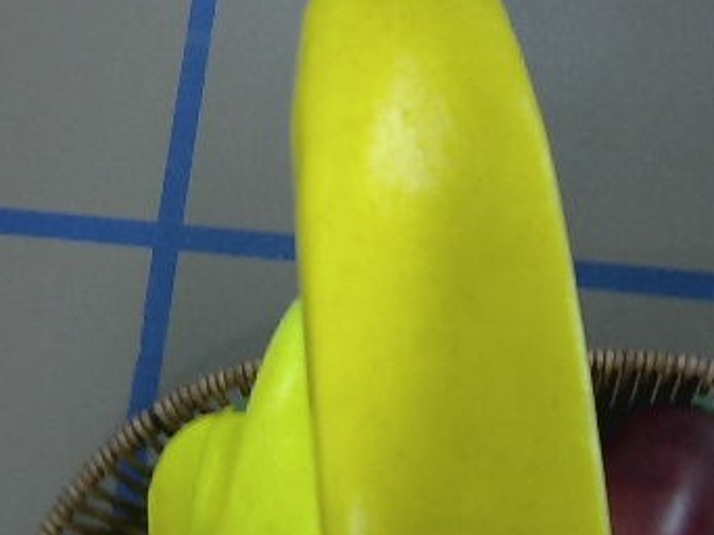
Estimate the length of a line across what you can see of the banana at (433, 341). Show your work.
Physical size: about 3.6 cm
Edges: (308, 354), (580, 326)
Size in the image = sqrt((580 - 308)^2 + (354 - 326)^2) = 273 px
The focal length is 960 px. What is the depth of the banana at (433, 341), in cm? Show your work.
Depth = focal length * physical size / size in the image = 960 * 3.6 / 273 = 12.7 cm
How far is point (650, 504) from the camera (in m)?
0.279
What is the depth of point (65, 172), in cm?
37.7
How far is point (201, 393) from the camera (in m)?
0.316
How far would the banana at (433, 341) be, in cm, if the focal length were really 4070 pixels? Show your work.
Depth = focal length * physical size / size in the image = 4070 * 3.6 / 273 = 53.7 cm
